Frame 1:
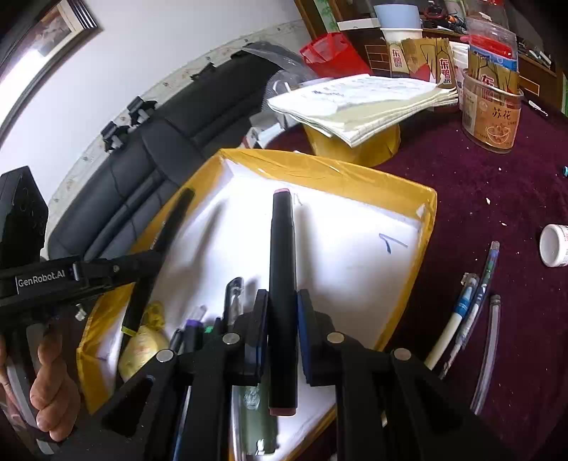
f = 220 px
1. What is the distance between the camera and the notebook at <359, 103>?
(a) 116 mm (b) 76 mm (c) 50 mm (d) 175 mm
d
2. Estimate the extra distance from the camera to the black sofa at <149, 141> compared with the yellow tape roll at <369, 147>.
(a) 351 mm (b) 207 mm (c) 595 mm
c
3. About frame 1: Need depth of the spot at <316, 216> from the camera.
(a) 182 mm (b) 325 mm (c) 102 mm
a
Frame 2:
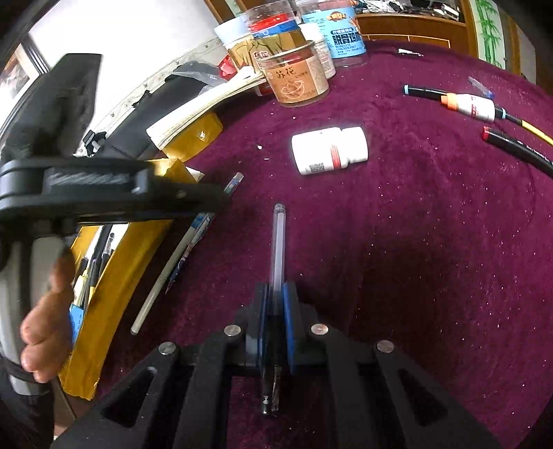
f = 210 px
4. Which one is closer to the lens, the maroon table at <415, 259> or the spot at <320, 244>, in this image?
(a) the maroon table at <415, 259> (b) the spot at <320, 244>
a
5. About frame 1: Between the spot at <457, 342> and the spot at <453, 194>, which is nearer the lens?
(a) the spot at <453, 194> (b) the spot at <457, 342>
b
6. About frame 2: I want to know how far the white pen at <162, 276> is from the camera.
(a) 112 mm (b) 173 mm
b
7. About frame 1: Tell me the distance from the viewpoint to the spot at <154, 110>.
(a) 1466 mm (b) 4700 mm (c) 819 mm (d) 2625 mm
c
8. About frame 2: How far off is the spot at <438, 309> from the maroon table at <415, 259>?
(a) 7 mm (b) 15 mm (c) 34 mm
c
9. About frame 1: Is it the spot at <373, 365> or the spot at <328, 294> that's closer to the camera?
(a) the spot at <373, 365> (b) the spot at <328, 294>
a
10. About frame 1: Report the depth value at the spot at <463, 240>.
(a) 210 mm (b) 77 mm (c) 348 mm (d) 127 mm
d
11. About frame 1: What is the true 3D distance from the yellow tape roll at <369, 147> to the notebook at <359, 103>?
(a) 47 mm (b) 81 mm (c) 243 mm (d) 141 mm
a
